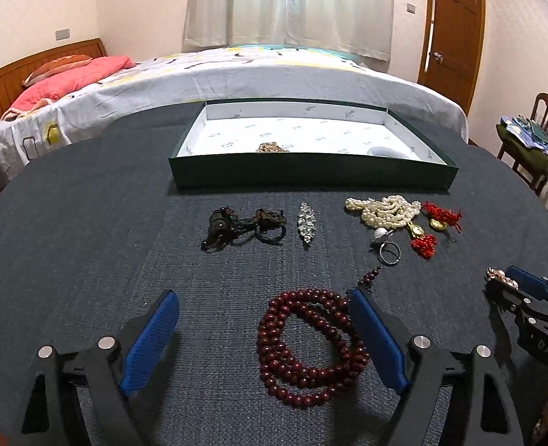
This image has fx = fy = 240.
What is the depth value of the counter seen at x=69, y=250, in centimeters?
~16.2 centimeters
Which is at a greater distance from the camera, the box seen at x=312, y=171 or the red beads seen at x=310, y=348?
the box
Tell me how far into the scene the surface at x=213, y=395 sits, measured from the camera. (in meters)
~0.100 meters
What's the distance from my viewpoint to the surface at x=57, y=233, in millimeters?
~175 millimeters
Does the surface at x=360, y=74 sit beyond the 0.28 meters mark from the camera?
yep
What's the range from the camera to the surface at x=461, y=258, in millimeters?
~172 millimeters
